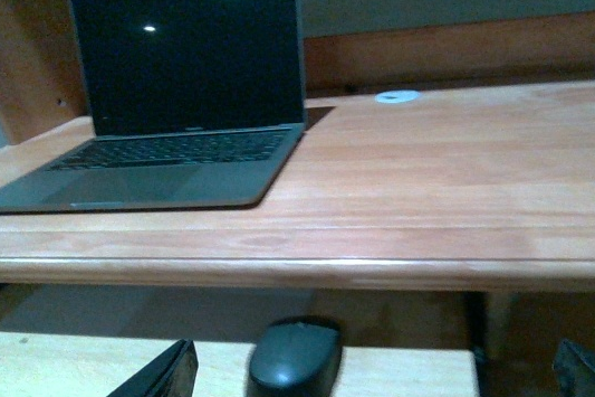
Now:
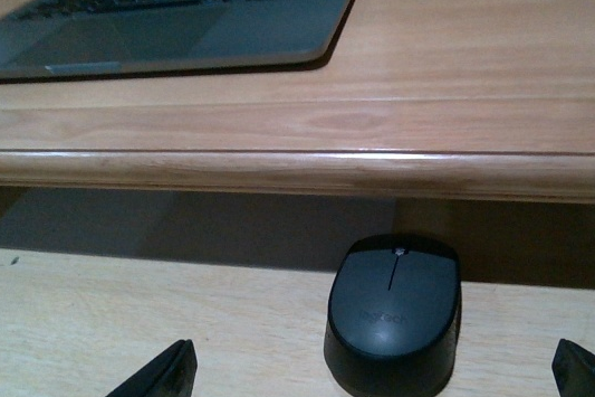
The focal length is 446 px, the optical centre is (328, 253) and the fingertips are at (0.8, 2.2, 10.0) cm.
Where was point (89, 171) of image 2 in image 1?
[96, 272]
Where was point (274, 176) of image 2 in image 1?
[217, 274]
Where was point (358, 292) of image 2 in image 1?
[269, 349]
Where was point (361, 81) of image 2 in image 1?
[278, 216]
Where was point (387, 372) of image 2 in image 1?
out of view
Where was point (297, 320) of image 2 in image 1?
[229, 374]
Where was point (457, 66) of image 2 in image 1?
[338, 208]
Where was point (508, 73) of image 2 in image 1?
[367, 212]
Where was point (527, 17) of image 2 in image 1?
[388, 177]
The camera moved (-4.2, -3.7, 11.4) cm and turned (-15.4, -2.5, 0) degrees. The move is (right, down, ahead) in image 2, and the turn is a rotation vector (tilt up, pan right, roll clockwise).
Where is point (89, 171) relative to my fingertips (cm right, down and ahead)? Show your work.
Match in image 1: (96, 272)
Lens distortion: small
With the camera's turn undone = (96, 272) rotated by (15.4, 2.5, 0) degrees = (115, 151)
Shift in x = 115 − 89 = 26 px
Pixels from centre = 115 − 328 = -213 px
Depth = (focal length × move right − pixels from centre × move ahead) / shift = (446 × (-4.2) − (-213) × 11.4) / 26 = (-1873.2 − (-2428.2)) / 26 = 555 / 26 = 21.3 cm
Right of the camera = (x − centre x) × depth / focal length = (89 − 328) × 21.3 / 446 = -11.4 cm
Down from the camera = (y − centre y) × depth / focal length = (171 − 253) × 21.3 / 446 = -3.9 cm
From the fingertips = (right, down, depth) − fingertips = (-11.4, -3.9, 21.3) − (0.8, 2.2, 10.0) = (-12.2, -6.1, 11.3) cm
Is that point where the fingertips would close? no
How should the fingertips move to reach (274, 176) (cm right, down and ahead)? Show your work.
Match in image 1: (217, 274)
Lens distortion: small
With the camera's turn undone = (217, 274) rotated by (15.4, 2.5, 0) degrees = (235, 153)
Shift in x = 235 − 274 = -39 px
Pixels from centre = 235 − 328 = -93 px
Depth = (focal length × move right − pixels from centre × move ahead) / shift = (446 × (-4.2) − (-93) × 11.4) / (-39) = (-1873.2 − (-1060.2)) / (-39) = -813 / (-39) = 20.8 cm
Right of the camera = (x − centre x) × depth / focal length = (274 − 328) × 20.8 / 446 = -2.5 cm
Down from the camera = (y − centre y) × depth / focal length = (176 − 253) × 20.8 / 446 = -3.6 cm
From the fingertips = (right, down, depth) − fingertips = (-2.5, -3.6, 20.8) − (0.8, 2.2, 10.0) = (-3.3, -5.8, 10.8) cm
Is that point where the fingertips would close? no
